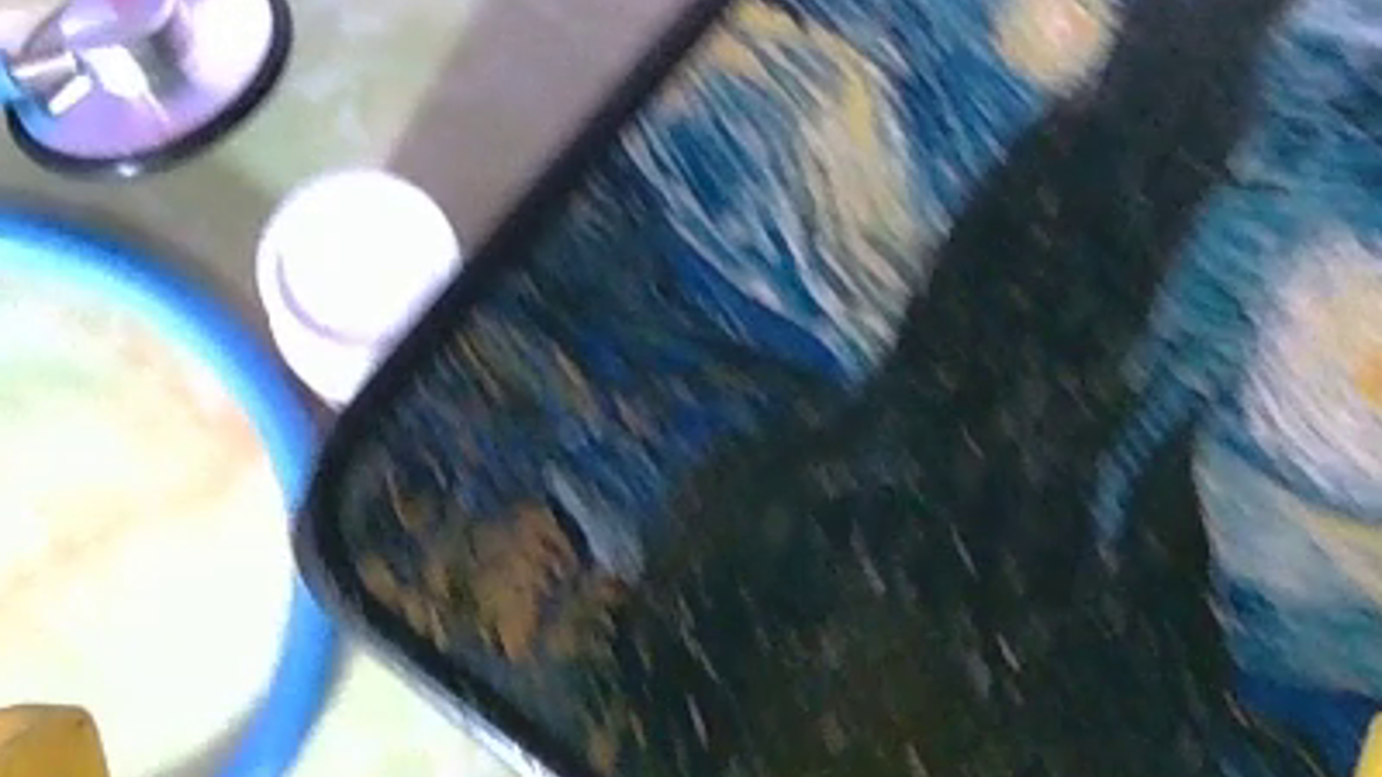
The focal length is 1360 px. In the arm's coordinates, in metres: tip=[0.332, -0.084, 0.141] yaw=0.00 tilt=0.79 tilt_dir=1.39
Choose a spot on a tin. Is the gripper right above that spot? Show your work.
Tin: pixel (1162, 305)
Where the gripper would land: (653, 675)
Error right in the picture ≈ 0.055 m
Error up in the picture ≈ 0.040 m
Picture right, in the arm's axes = (cos(yaw), sin(yaw)) = (cos(0.00), sin(0.00)) = (1.000, 0.000)
Picture up, in the arm's axes = (-sin(yaw), cos(yaw)) = (0.000, 1.000)
Move = error right × picture right + error up × picture up = 0.055 × (1.000, 0.000) + 0.040 × (0.000, 1.000) = (0.055, 0.040) m
Target = tip + move = (0.332, -0.084) + (0.055, 0.040) = (0.387, -0.044) m
Length of the move = √(0.055² + 0.040²) = 0.068 m
Lined up (within 0.02 m)? 0.068 ≥ 0.02, so no
